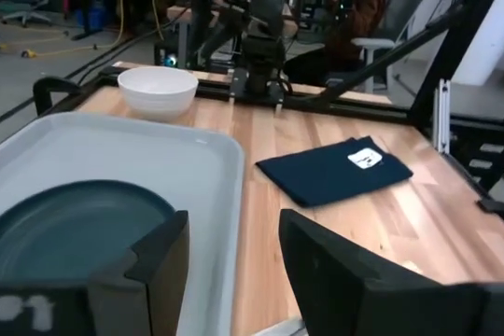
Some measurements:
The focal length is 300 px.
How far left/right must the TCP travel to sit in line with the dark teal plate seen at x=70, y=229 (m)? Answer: left: 0.164 m
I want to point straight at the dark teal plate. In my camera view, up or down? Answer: down
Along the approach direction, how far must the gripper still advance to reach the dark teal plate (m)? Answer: about 0.192 m
